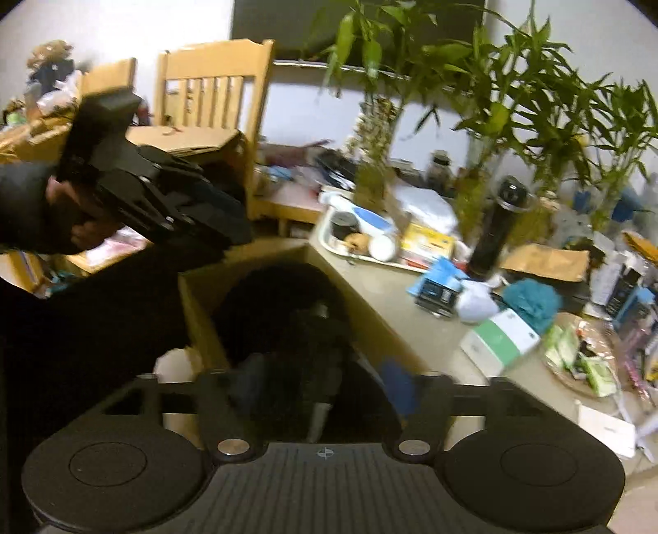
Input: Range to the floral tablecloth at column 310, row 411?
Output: Floral tablecloth not visible.
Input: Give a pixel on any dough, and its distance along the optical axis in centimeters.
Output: Can't see any dough.
